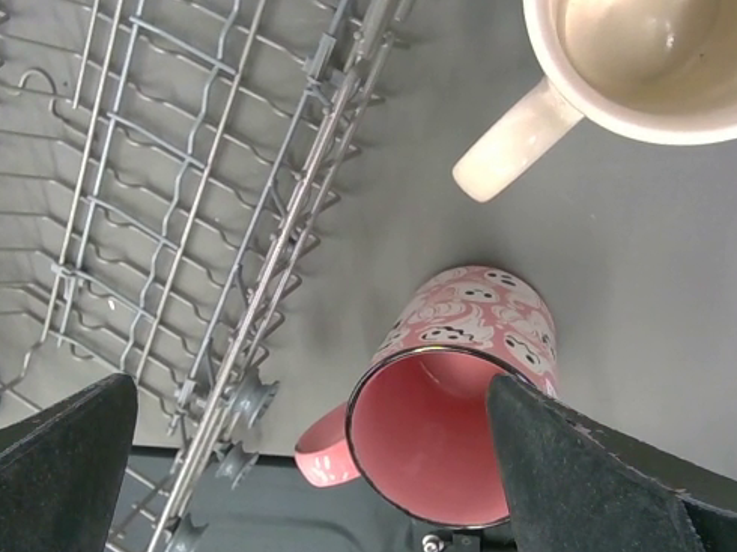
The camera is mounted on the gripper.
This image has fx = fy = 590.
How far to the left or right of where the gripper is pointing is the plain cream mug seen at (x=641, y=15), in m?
0.147 m to the right
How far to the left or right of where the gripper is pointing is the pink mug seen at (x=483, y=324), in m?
0.070 m to the right
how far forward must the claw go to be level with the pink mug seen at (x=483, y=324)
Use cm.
7.1 cm
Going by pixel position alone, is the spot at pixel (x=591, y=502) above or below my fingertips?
below
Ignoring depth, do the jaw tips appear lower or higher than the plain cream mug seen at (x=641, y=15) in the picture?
lower
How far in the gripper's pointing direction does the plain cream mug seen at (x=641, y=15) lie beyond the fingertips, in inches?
7.4 in
